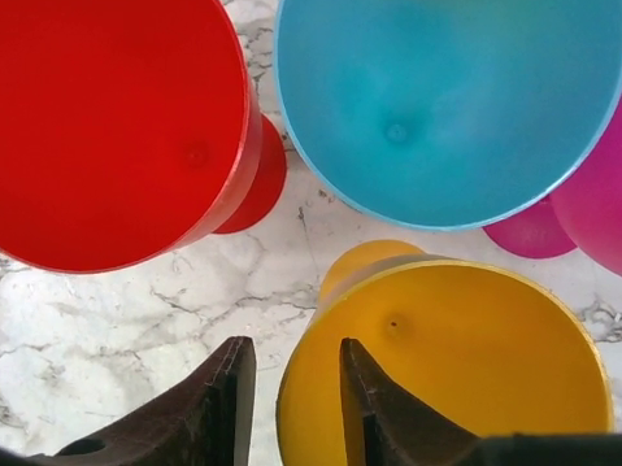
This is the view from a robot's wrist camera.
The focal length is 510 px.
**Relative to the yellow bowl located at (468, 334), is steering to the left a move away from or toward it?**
away from

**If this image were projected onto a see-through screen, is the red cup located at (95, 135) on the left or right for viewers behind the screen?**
right

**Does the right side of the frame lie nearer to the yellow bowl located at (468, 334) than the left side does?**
yes

